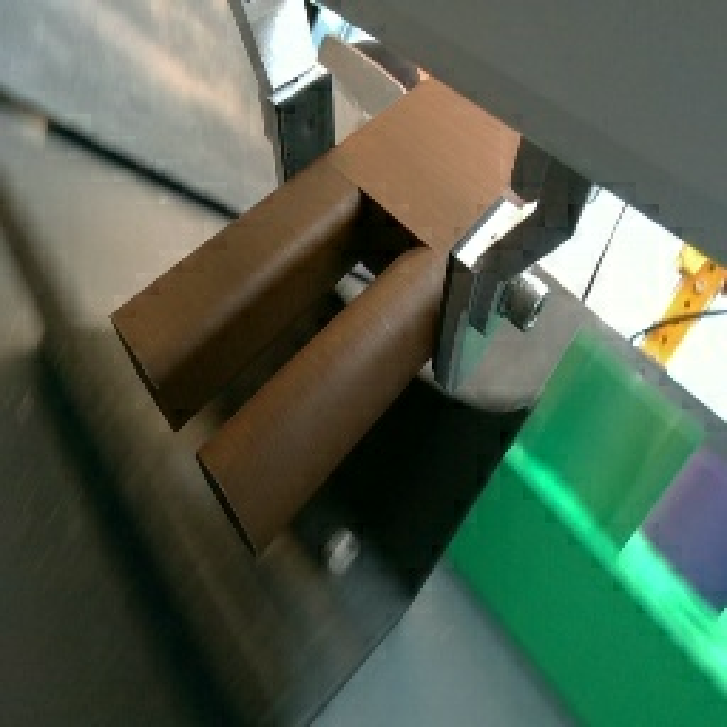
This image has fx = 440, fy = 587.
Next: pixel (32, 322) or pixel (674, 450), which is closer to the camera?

pixel (32, 322)

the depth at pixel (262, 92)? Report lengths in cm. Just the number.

14.1

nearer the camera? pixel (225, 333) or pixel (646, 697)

pixel (225, 333)

